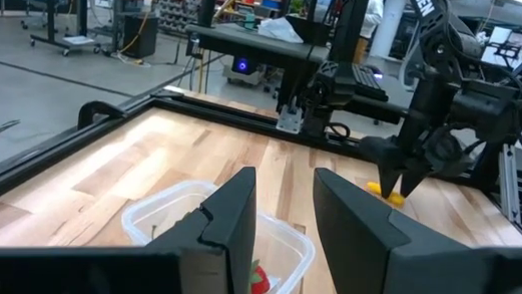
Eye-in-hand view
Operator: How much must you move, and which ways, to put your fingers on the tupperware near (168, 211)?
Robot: left: 0.106 m; down: 0.154 m; forward: 0.202 m
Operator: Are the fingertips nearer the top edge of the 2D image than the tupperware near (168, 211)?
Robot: yes
